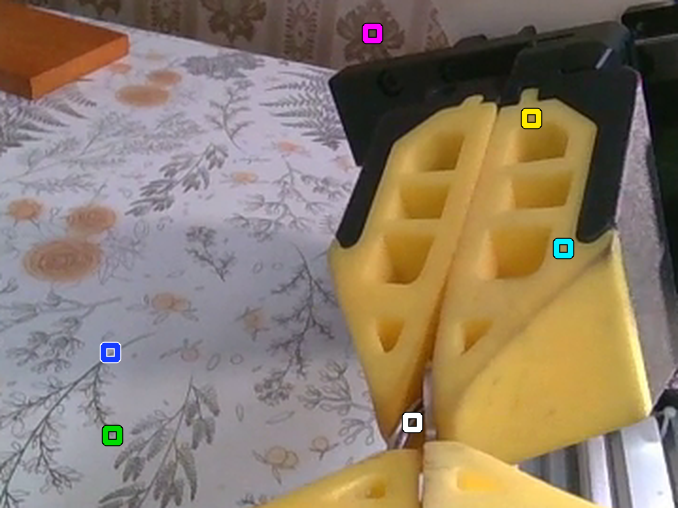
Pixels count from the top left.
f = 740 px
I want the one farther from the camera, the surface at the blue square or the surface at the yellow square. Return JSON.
{"result": "surface at the blue square"}
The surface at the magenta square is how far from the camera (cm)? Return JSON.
{"result_cm": 71.6}
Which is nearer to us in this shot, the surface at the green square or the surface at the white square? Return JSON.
{"result": "surface at the white square"}
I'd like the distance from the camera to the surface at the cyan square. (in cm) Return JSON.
{"result_cm": 10.6}
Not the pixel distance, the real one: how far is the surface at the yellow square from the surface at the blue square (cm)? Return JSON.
{"result_cm": 28.7}
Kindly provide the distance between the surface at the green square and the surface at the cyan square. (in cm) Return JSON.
{"result_cm": 26.7}
